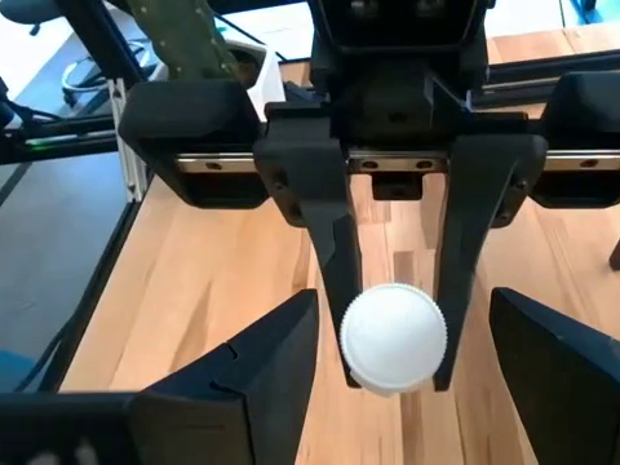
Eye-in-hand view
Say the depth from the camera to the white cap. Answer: 10.5cm
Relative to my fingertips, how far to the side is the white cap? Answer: 0.5cm left
